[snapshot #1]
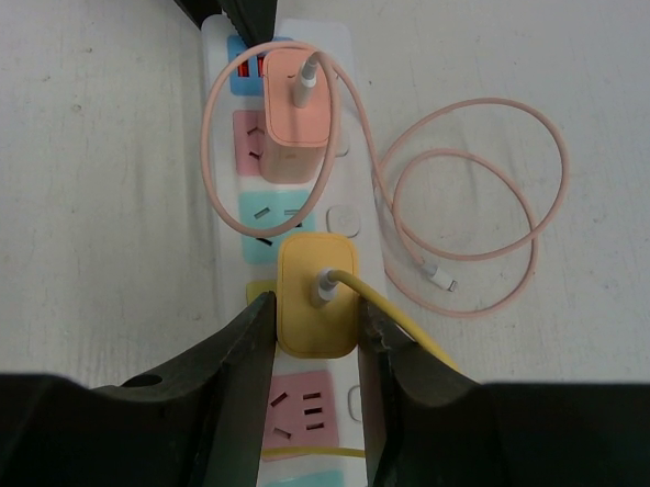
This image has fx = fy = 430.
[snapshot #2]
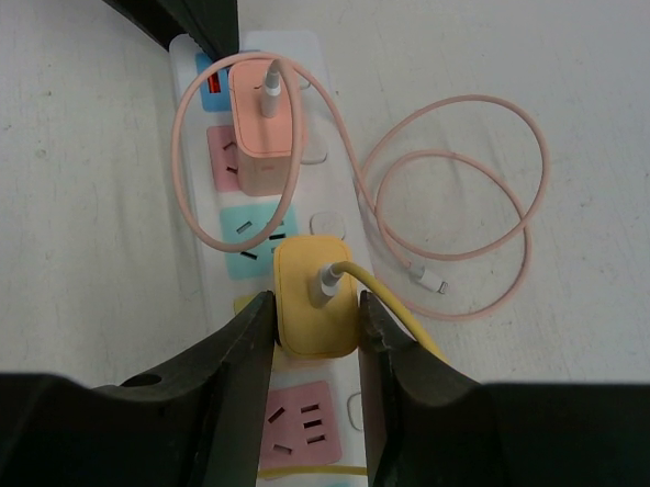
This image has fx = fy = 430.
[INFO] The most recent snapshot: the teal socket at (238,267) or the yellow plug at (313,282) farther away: teal socket
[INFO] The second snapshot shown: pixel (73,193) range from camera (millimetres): 215
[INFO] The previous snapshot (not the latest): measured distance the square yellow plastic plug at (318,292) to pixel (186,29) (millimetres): 191
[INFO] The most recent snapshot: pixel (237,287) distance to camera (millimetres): 190
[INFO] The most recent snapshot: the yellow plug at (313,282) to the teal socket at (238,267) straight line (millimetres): 65
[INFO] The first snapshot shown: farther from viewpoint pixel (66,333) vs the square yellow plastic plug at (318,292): pixel (66,333)
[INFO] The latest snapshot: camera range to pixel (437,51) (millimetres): 277
